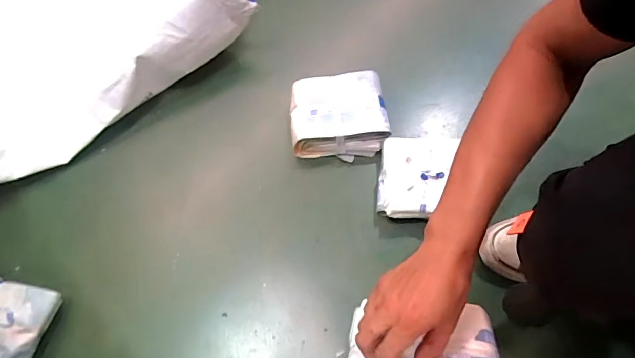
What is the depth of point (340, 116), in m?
0.696
